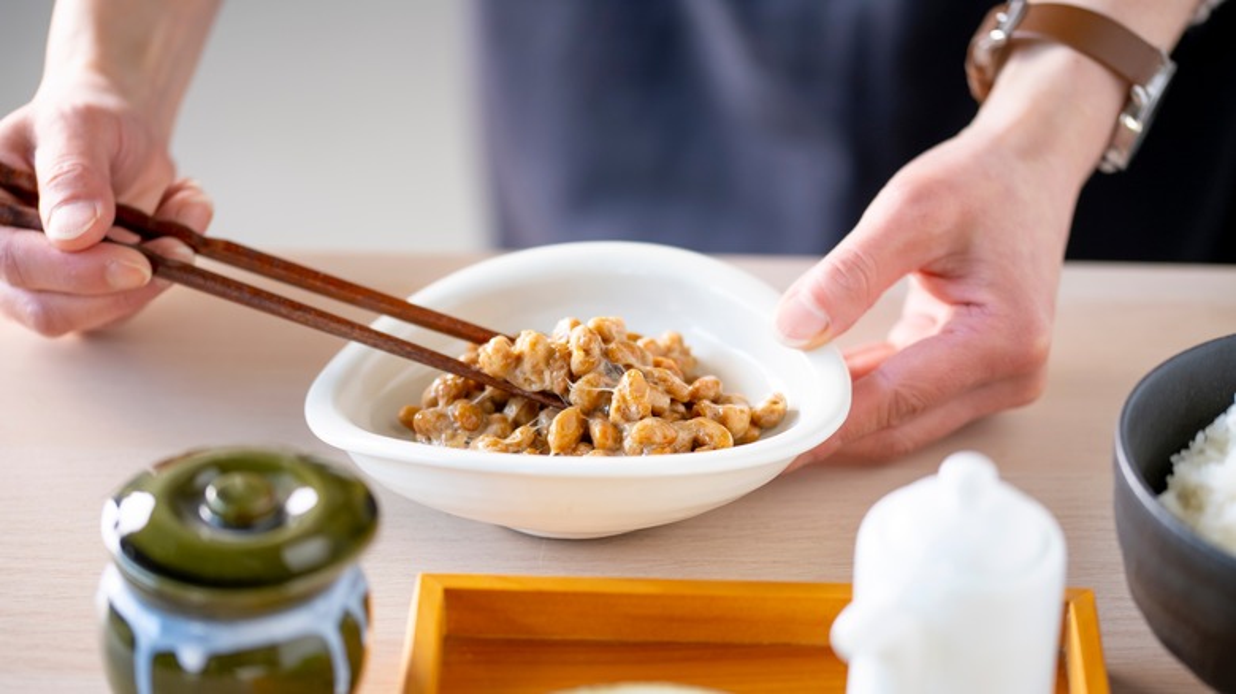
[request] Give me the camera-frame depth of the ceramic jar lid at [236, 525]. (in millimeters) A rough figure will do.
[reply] 445
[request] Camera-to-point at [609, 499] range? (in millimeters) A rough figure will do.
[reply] 522
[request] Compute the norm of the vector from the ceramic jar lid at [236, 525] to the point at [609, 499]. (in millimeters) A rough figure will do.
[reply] 112
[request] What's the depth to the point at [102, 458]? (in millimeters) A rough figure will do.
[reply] 597
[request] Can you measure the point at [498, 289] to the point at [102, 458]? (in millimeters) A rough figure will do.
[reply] 131
